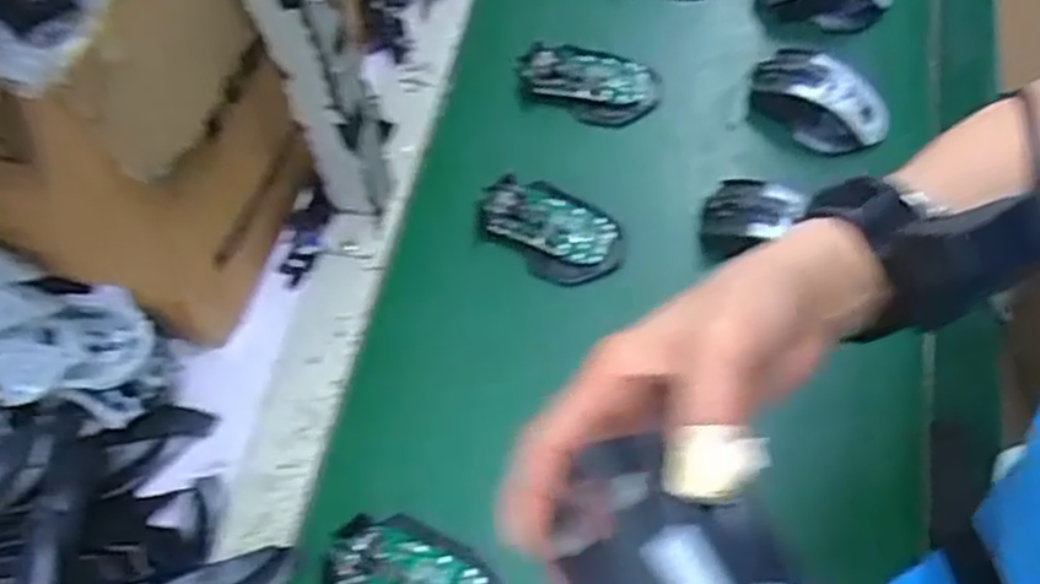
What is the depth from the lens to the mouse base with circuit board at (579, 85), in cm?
72.9
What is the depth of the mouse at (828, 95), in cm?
71.0
